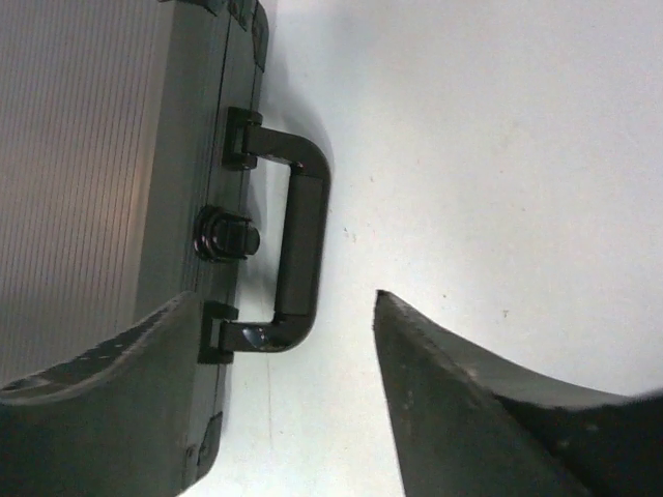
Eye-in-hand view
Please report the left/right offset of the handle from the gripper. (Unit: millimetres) left by 20
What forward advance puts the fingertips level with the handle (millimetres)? 144
